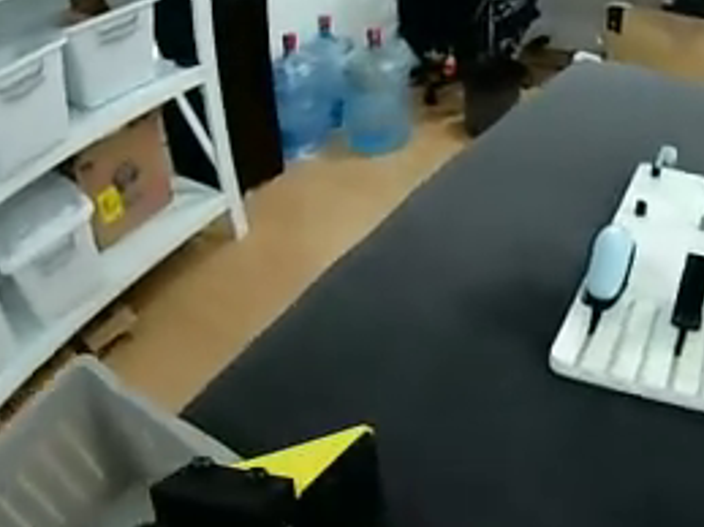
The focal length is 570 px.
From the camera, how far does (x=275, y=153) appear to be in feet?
7.05

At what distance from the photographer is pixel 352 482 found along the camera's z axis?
4.08 inches

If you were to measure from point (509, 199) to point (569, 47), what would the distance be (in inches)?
103.11

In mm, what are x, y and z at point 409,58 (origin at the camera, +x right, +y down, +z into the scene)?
(184, -769, 2079)

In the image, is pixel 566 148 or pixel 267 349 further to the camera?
pixel 566 148

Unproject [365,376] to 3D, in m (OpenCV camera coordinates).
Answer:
(0.006, 0.071, 0.365)

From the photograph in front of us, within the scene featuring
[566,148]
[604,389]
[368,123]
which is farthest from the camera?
[368,123]

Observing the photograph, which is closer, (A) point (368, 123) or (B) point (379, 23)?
(A) point (368, 123)

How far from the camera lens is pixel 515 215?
48.9cm

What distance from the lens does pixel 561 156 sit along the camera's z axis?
566mm

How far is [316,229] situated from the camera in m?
1.90

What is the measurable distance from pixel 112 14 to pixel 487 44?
1.49 metres

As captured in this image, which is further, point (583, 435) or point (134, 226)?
point (134, 226)

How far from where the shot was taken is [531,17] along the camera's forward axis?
7.410 ft

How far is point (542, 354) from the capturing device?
0.35m

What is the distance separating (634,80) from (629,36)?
2.767 ft

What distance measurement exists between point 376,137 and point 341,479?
2187 mm

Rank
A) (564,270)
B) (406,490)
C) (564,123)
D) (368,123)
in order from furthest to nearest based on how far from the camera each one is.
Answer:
(368,123), (564,123), (564,270), (406,490)

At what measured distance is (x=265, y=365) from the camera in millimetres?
385

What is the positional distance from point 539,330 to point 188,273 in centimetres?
157.1

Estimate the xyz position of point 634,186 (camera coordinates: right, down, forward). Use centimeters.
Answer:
(26.4, -7.4, 48.9)

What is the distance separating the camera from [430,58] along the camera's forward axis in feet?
7.64

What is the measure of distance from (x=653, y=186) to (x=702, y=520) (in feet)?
1.15
